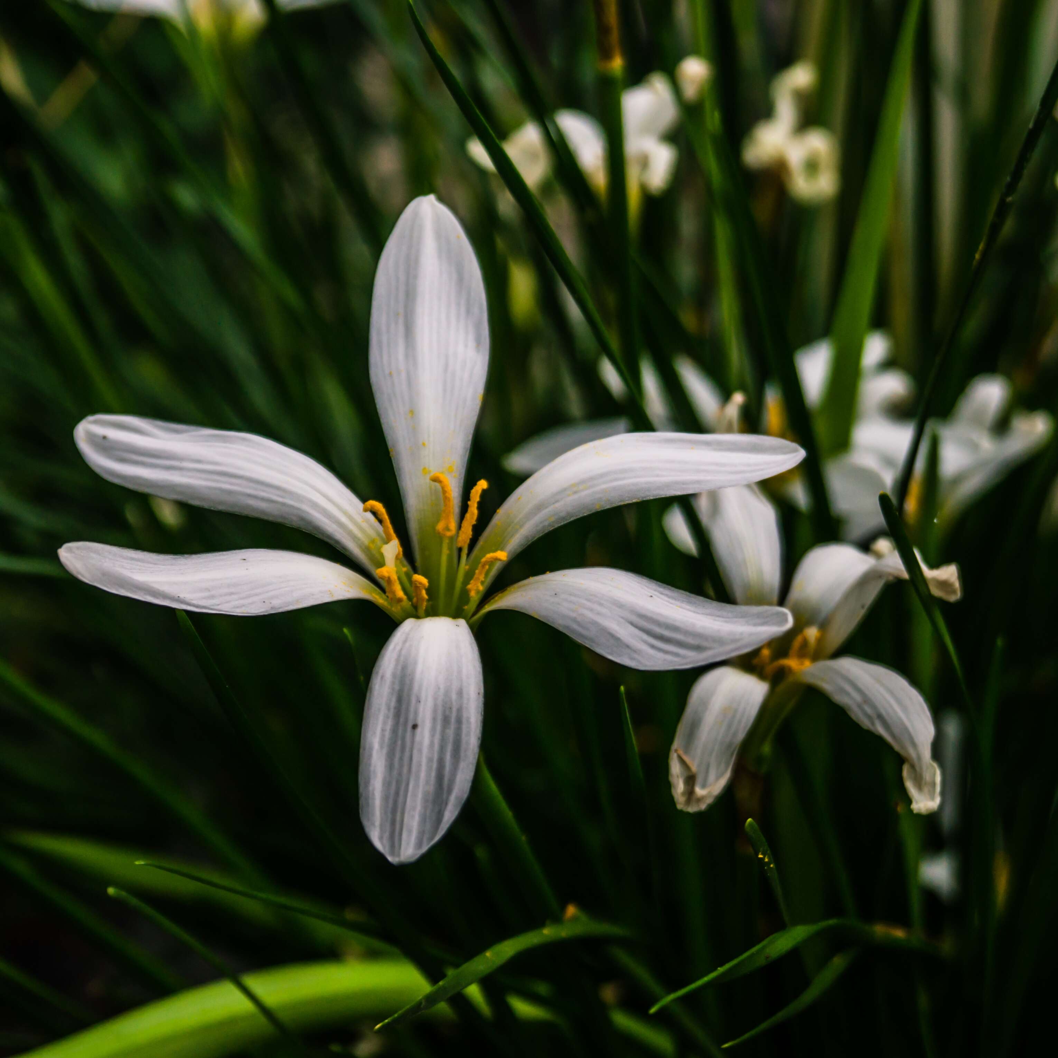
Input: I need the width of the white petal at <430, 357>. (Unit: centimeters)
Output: roughly 1.0 centimeters
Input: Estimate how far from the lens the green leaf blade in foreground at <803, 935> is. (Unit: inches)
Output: The camera is 4.6 inches from the green leaf blade in foreground at <803, 935>.
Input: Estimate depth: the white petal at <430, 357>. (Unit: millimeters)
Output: It's 125 millimeters away.
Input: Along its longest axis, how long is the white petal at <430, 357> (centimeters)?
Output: close to 3.2 centimeters
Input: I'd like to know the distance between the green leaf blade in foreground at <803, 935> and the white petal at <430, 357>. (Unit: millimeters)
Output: That's roughly 57 millimeters.
